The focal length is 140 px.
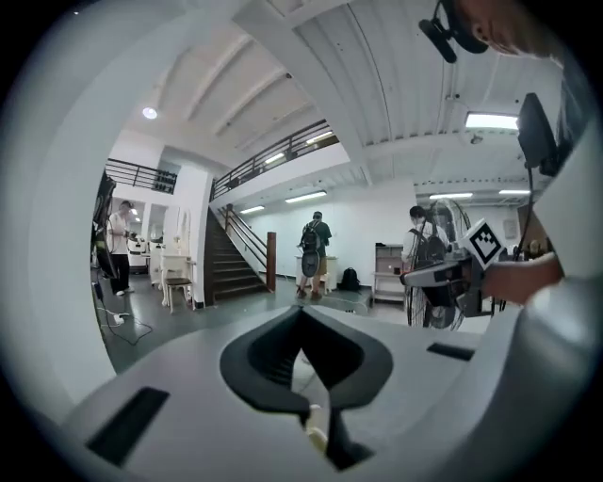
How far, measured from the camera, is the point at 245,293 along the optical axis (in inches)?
101.78

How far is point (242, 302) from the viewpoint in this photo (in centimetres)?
215.7

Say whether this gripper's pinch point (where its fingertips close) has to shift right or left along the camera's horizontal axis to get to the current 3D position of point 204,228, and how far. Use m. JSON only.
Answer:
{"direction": "left", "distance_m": 1.388}

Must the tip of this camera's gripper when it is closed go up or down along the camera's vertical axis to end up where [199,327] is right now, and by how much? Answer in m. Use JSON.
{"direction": "down", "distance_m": 0.925}

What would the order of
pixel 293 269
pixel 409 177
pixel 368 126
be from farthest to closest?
pixel 293 269 > pixel 409 177 > pixel 368 126

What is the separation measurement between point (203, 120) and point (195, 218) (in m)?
5.054

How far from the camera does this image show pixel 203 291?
6.033ft

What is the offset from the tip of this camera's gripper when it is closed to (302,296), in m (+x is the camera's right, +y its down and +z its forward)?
(0.079, 1.067, 2.528)

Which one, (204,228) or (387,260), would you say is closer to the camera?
(204,228)

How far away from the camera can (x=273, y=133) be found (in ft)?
15.914

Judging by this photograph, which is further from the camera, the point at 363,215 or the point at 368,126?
the point at 363,215

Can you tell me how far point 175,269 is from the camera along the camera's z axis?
5.798ft

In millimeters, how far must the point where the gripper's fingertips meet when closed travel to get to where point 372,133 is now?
2523

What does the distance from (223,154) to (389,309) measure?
305.17 inches

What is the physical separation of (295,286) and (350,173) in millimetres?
2939

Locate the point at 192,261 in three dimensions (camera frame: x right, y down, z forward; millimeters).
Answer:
(-1581, 341, 1827)

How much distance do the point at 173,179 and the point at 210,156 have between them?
1.752 meters

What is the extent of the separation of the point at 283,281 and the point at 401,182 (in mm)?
3976

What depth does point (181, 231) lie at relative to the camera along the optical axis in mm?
2310

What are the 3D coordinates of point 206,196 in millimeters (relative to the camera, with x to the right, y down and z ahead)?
(-1379, -639, 1879)

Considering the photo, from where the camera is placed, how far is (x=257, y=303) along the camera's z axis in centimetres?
217.5

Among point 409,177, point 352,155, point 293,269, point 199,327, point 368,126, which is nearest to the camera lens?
point 199,327

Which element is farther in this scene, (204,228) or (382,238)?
(382,238)

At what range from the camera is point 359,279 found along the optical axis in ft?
10.277

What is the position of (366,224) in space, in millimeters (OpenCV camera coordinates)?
(1589, -332, 3140)

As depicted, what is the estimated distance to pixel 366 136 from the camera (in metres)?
1.768

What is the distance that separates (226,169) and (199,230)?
5268mm
